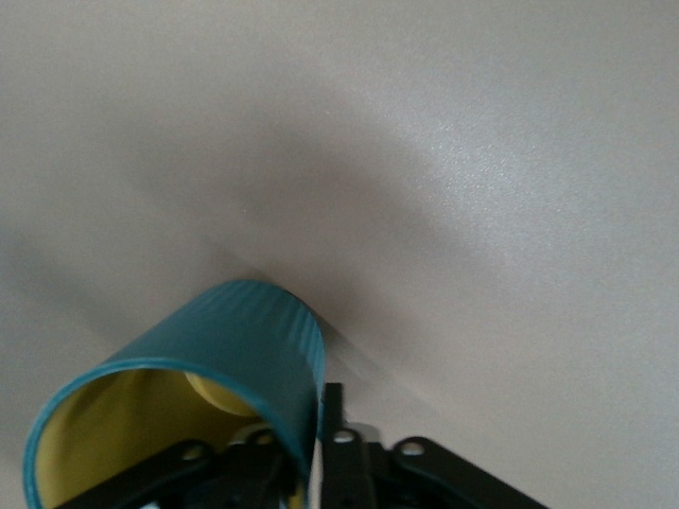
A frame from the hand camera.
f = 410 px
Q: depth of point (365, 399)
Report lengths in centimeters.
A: 20.0 centimeters
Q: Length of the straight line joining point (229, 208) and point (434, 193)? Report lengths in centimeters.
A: 9.1 centimeters
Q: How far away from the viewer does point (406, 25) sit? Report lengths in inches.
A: 6.4 inches
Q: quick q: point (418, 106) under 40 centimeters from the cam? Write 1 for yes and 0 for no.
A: 1
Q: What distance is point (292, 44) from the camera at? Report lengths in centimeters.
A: 16.8 centimeters
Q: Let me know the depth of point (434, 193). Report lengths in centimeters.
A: 17.6 centimeters
